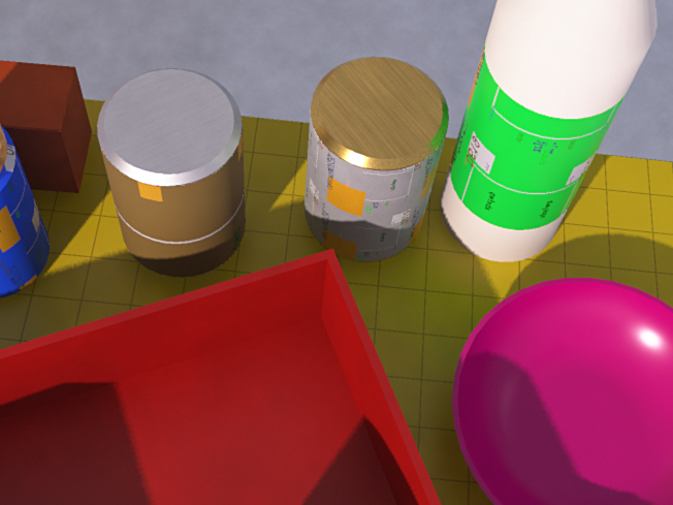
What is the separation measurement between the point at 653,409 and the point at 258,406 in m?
0.225

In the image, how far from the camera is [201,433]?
562 millimetres

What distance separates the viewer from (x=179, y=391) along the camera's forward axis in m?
0.573

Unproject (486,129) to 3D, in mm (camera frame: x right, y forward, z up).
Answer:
(79, 534, 64)

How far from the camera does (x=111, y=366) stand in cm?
55.3

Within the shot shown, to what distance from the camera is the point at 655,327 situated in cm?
58.5

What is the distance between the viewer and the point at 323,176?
21.97 inches

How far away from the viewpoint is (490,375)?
0.576 metres

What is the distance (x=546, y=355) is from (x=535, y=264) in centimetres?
6.3

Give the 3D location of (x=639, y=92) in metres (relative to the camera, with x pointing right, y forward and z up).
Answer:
(0.463, 1.555, 0.245)

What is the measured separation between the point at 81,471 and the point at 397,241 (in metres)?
0.219

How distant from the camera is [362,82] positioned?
549 millimetres

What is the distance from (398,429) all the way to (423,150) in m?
0.144

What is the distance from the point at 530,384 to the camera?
0.586m

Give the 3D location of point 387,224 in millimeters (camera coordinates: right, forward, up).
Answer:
(29, 580, 16)

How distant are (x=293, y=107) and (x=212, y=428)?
3.234 feet

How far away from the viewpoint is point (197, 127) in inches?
20.79
